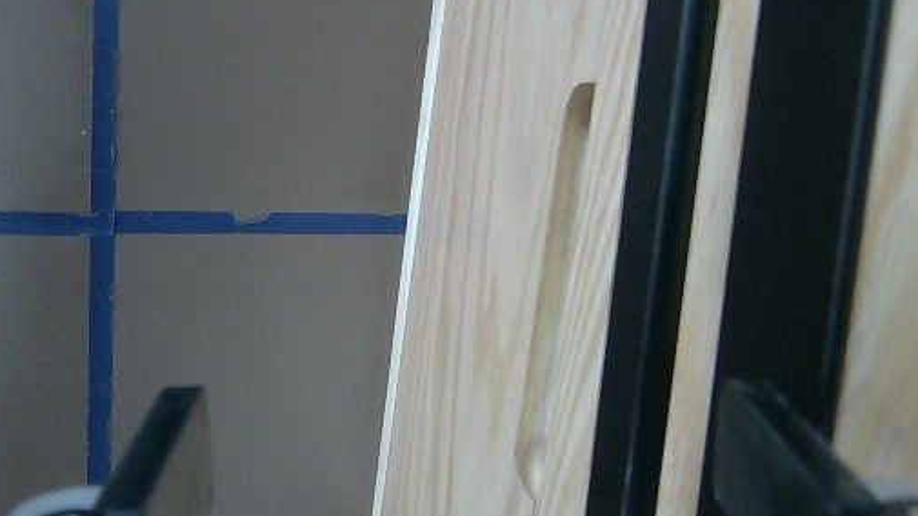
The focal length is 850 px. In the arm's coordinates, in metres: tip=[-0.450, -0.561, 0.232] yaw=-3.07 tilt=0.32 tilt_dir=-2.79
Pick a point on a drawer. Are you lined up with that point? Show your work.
Drawer: at (729, 189)
Where the gripper would land: (280, 234)
Gap right in the image ≈ 0.058 m
Gap up in the image ≈ 0.040 m
Image right, in the arm's axes = (cos(yaw), sin(yaw)) = (cos(-3.07), sin(-3.07)) = (-0.997, -0.072)
Image up, in the arm's axes = (-sin(yaw), cos(yaw)) = (0.072, -0.997)
Move = gap right · image right + gap up · image up = 0.058 · (-0.997, -0.072) + 0.040 · (0.072, -0.997) = (-0.055, -0.044) m
Goal = tip + move = (-0.450, -0.561) + (-0.055, -0.044) = (-0.505, -0.605) m
Distance to move = √((-0.055)² + (-0.044)²) = 0.070 m
Lined up (within 0.02 m)? 0.070 ≥ 0.02, so no
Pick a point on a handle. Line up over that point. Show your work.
Handle: at (658, 228)
Where the gripper would land: (280, 234)
Gap right in the image ≈ 0.026 m
Gap up in the image ≈ 0.037 m
Image right, in the arm's axes = (cos(yaw), sin(yaw)) = (cos(-3.07), sin(-3.07)) = (-0.997, -0.072)
Image up, in the arm's axes = (-sin(yaw), cos(yaw)) = (0.072, -0.997)
Move = gap right · image right + gap up · image up = 0.026 · (-0.997, -0.072) + 0.037 · (0.072, -0.997) = (-0.023, -0.039) m
Goal = tip + move = (-0.450, -0.561) + (-0.023, -0.039) = (-0.473, -0.600) m
Distance to move = √((-0.023)² + (-0.039)²) = 0.045 m
Lined up before moving (within 0.02 m)? 0.045 ≥ 0.02, so no
